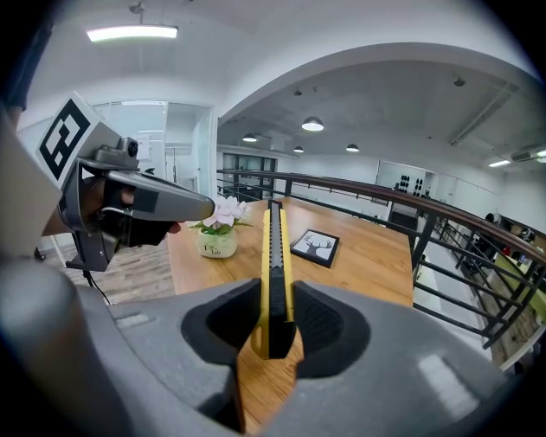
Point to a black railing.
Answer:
[412,225]

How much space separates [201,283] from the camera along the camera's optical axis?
0.923 feet

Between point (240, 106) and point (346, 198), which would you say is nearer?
point (240, 106)

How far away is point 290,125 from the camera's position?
4618 millimetres

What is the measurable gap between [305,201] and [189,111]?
11.804 feet

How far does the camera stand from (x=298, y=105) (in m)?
3.204

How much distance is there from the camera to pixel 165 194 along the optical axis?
9.1 cm

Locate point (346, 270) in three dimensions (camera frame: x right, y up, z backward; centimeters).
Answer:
(22.4, -16.0, -35.4)

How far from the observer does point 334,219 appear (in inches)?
29.77

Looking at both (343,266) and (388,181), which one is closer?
(343,266)

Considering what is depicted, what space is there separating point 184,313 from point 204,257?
36.9 centimetres

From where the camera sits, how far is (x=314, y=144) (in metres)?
5.510

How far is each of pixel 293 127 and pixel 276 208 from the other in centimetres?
604.8

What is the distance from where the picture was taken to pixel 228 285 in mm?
88

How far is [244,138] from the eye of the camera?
4470 millimetres

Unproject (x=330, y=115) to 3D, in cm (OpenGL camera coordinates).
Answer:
(192.5, 348.3, -351.1)

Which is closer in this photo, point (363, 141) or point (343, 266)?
point (343, 266)

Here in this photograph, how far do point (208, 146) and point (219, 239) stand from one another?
3118mm
